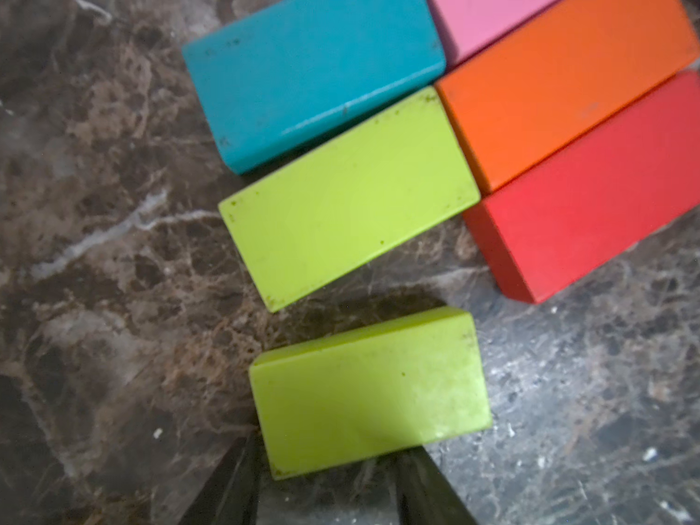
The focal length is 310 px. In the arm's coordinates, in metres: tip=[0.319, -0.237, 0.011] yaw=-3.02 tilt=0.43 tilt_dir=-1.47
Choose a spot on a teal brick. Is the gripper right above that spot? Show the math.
Teal brick: at (313, 75)
Where the gripper would land: (325, 452)
Error right in the picture ≈ -0.003 m
Error up in the picture ≈ 0.097 m
Picture right, in the arm's axes = (cos(yaw), sin(yaw)) = (cos(-3.02), sin(-3.02)) = (-0.993, -0.121)
Picture up, in the arm's axes = (-sin(yaw), cos(yaw)) = (0.121, -0.993)
Move = error right × picture right + error up × picture up = -0.003 × (-0.993, -0.121) + 0.097 × (0.121, -0.993) = (0.015, -0.096) m
Goal = tip + move = (0.319, -0.237) + (0.015, -0.096) = (0.334, -0.333) m
Distance to move = √(0.015² + (-0.096)²) = 0.097 m
Lined up (within 0.02 m)? 0.097 ≥ 0.02, so no
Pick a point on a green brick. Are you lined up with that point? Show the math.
Green brick: at (367, 389)
Where the gripper would land: (325, 452)
Error right in the picture ≈ 0.011 m
Error up in the picture ≈ 0.024 m
Picture right, in the arm's axes = (cos(yaw), sin(yaw)) = (cos(-3.02), sin(-3.02)) = (-0.993, -0.121)
Picture up, in the arm's axes = (-sin(yaw), cos(yaw)) = (0.121, -0.993)
Move = error right × picture right + error up × picture up = 0.011 × (-0.993, -0.121) + 0.024 × (0.121, -0.993) = (-0.008, -0.025) m
Goal = tip + move = (0.319, -0.237) + (-0.008, -0.025) = (0.311, -0.262) m
Distance to move = √((-0.008)² + (-0.025)²) = 0.026 m
Lined up (within 0.02 m)? 0.026 ≥ 0.02, so no
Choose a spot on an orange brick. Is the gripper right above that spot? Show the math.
Orange brick: at (564, 85)
Where the gripper would land: (325, 452)
Error right in the picture ≈ 0.059 m
Error up in the picture ≈ 0.096 m
Picture right, in the arm's axes = (cos(yaw), sin(yaw)) = (cos(-3.02), sin(-3.02)) = (-0.993, -0.121)
Picture up, in the arm's axes = (-sin(yaw), cos(yaw)) = (0.121, -0.993)
Move = error right × picture right + error up × picture up = 0.059 × (-0.993, -0.121) + 0.096 × (0.121, -0.993) = (-0.047, -0.102) m
Goal = tip + move = (0.319, -0.237) + (-0.047, -0.102) = (0.272, -0.339) m
Distance to move = √((-0.047)² + (-0.102)²) = 0.112 m
Lined up (within 0.02 m)? 0.112 ≥ 0.02, so no
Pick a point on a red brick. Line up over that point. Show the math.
Red brick: at (606, 192)
Where the gripper would land: (325, 452)
Error right in the picture ≈ 0.070 m
Error up in the picture ≈ 0.071 m
Picture right, in the arm's axes = (cos(yaw), sin(yaw)) = (cos(-3.02), sin(-3.02)) = (-0.993, -0.121)
Picture up, in the arm's axes = (-sin(yaw), cos(yaw)) = (0.121, -0.993)
Move = error right × picture right + error up × picture up = 0.070 × (-0.993, -0.121) + 0.071 × (0.121, -0.993) = (-0.061, -0.079) m
Goal = tip + move = (0.319, -0.237) + (-0.061, -0.079) = (0.258, -0.316) m
Distance to move = √((-0.061)² + (-0.079)²) = 0.100 m
Lined up before the move (within 0.02 m)? 0.100 ≥ 0.02, so no
